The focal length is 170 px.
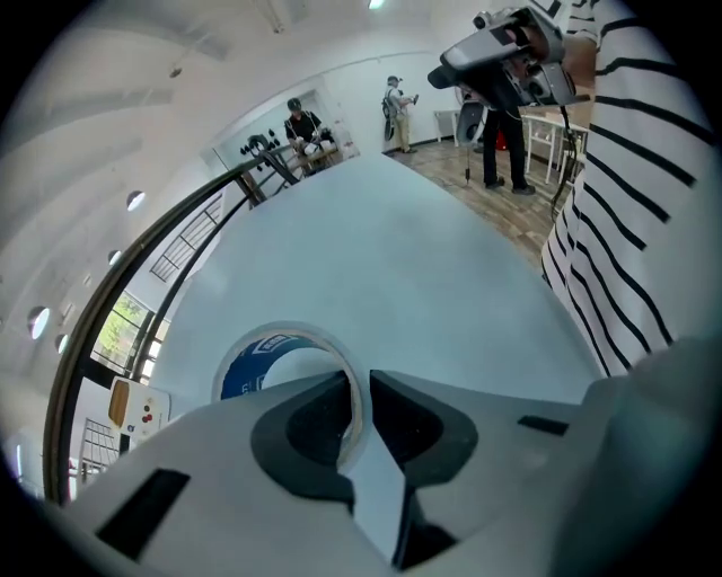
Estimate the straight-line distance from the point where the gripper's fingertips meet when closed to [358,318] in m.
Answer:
0.07

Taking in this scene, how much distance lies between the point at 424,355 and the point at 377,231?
189mm

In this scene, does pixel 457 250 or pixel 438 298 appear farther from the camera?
pixel 457 250

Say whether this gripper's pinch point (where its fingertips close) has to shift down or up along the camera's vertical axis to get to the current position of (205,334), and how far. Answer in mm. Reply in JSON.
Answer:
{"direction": "down", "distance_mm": 38}

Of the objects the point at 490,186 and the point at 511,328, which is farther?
the point at 490,186

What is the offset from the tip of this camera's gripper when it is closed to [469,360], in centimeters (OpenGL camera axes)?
(7.9, -0.4, -0.6)

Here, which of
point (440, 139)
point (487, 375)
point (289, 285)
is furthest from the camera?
point (440, 139)

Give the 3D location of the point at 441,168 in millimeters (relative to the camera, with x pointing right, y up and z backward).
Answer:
(1230, 1817, -2127)

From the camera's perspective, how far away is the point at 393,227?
0.810 feet

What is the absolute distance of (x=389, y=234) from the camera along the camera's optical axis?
9.40 inches

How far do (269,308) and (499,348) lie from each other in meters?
0.28

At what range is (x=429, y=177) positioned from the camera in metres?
2.04

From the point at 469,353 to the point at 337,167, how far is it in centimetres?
80.0

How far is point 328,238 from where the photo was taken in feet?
0.95

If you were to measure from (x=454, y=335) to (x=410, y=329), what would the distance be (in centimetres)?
3.9

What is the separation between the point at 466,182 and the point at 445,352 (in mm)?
2429

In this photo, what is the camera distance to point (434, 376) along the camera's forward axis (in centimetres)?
11.9

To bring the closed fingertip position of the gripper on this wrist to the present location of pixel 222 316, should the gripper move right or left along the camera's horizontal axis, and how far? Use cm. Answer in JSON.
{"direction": "left", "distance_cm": 27.2}

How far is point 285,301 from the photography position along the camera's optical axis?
0.758 feet

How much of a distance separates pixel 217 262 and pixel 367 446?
0.66 metres

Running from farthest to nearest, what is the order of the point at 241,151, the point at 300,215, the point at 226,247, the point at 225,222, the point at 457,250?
the point at 241,151
the point at 225,222
the point at 226,247
the point at 300,215
the point at 457,250

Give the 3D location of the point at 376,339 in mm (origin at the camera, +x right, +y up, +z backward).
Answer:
(15, -49, -155)

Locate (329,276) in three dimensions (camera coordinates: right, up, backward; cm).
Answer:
(-4.1, 1.6, -22.9)

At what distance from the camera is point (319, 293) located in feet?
0.71

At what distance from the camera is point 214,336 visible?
24.7 cm

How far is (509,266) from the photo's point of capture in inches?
5.72

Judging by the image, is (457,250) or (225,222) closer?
(457,250)
